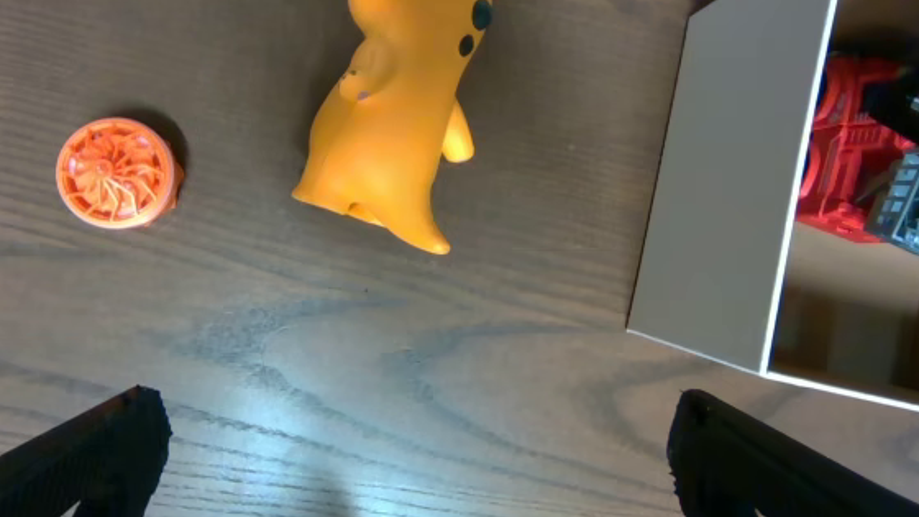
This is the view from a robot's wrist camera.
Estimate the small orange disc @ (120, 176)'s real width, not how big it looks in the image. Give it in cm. 5.2
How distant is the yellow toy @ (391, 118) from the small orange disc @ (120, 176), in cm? 13.0
